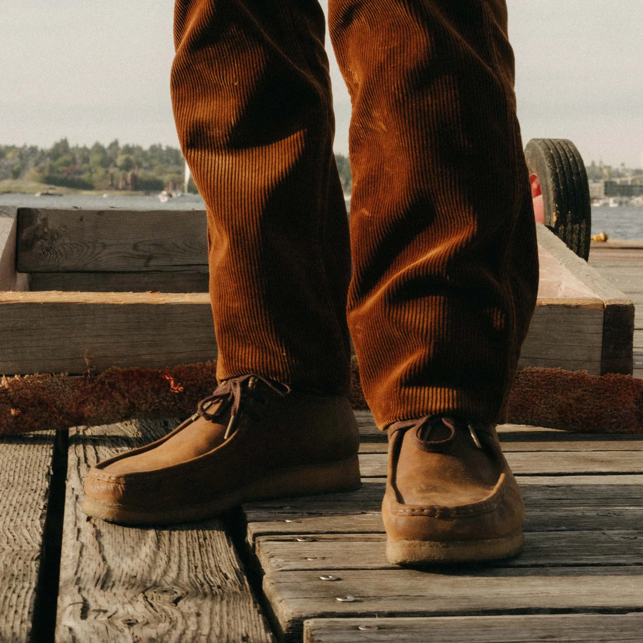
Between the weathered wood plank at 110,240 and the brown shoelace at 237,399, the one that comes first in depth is the brown shoelace.
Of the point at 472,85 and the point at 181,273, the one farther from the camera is the point at 181,273.
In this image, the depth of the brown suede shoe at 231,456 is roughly 1.2 meters.
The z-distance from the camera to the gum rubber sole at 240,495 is 1.2 meters.
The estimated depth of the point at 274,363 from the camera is 1.2 meters.
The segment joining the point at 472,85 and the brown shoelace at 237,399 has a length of 0.4 meters.
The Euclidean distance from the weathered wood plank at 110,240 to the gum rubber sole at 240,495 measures 0.9 meters.
